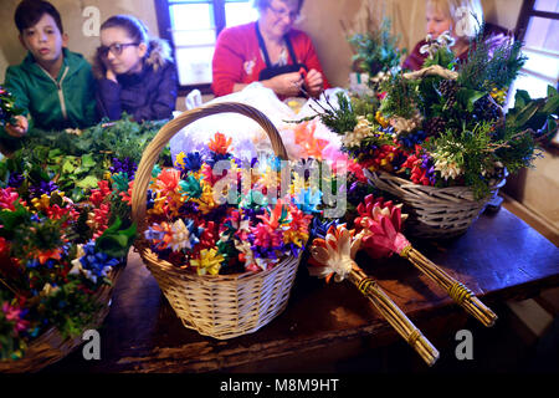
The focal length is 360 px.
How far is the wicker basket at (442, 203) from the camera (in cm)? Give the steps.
Edge pixels: (363, 170), (505, 181)
True size ≈ 39.8 cm
Size in the image = sqrt((505 - 363)^2 + (181 - 170)^2) = 142 px
Distance = focal length * true size / size in the image = 360 * 39.8 / 142 = 100.9 cm
